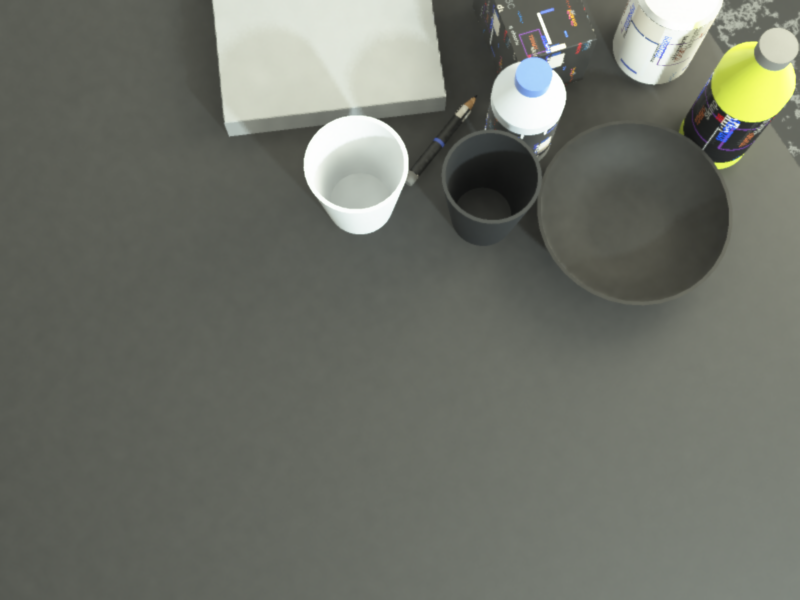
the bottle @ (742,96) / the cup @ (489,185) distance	230 mm.
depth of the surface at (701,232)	943 mm.
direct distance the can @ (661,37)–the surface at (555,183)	152 mm.
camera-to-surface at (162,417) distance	917 mm.
